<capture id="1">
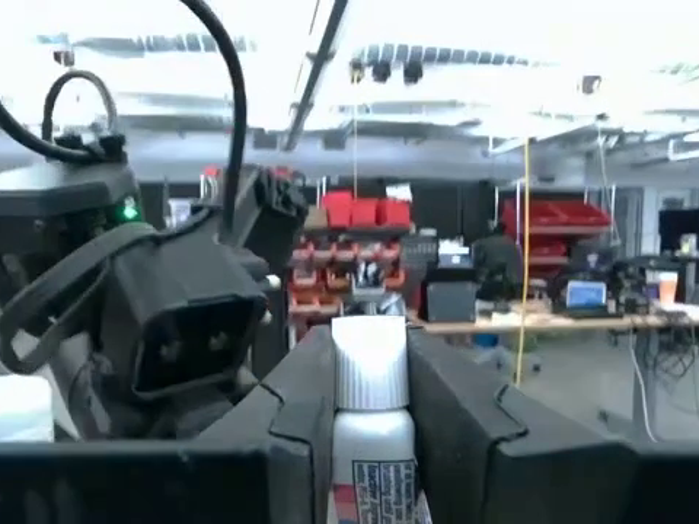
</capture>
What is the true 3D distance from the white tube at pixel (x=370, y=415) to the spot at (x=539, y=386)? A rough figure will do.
~13 ft
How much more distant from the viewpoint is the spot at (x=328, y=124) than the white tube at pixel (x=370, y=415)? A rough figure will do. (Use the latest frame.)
~16 ft
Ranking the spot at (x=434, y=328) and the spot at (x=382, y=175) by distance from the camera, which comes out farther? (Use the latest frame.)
the spot at (x=382, y=175)
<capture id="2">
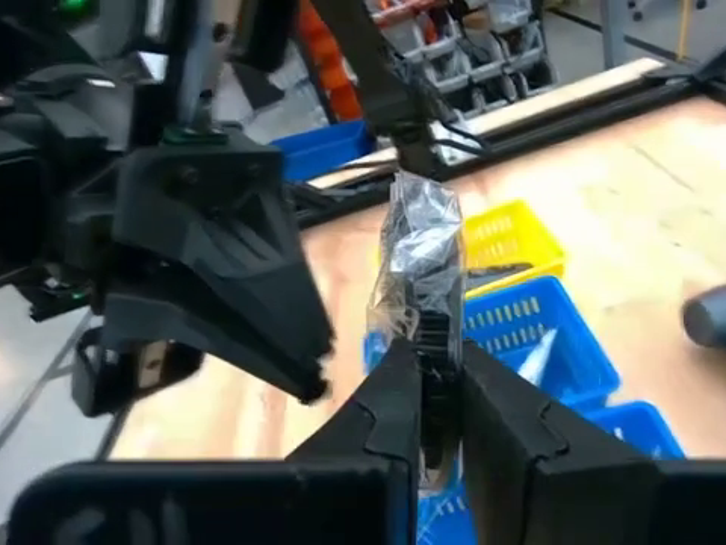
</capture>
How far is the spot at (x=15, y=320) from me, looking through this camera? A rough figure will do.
~10 ft
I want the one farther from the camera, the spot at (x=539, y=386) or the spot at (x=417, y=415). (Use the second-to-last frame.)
the spot at (x=539, y=386)
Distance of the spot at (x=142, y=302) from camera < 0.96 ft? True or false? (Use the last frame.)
true
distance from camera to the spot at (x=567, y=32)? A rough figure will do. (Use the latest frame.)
~11 ft
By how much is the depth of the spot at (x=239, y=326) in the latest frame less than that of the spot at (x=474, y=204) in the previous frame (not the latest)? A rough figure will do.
16 ft
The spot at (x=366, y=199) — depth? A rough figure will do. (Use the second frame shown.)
~2 ft
